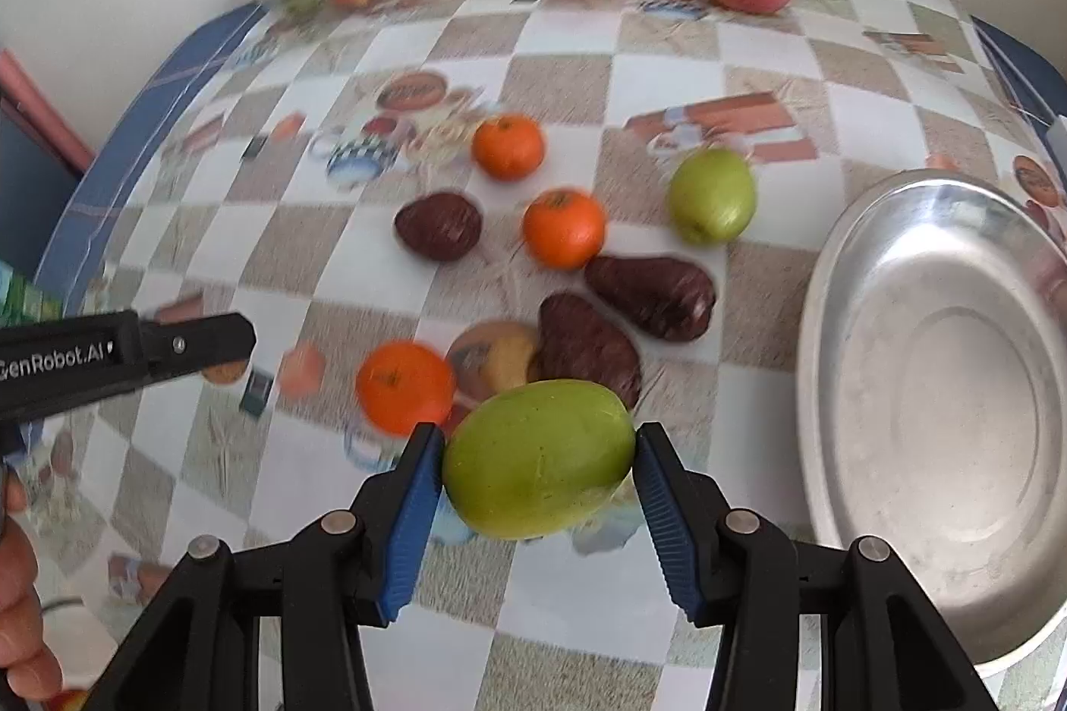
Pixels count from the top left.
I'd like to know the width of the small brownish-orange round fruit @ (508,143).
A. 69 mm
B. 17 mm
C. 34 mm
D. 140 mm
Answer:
C
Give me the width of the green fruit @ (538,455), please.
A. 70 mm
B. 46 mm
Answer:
B
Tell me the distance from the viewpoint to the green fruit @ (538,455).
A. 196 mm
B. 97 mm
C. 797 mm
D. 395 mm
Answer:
B
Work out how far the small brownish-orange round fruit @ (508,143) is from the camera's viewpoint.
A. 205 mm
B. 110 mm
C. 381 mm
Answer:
A
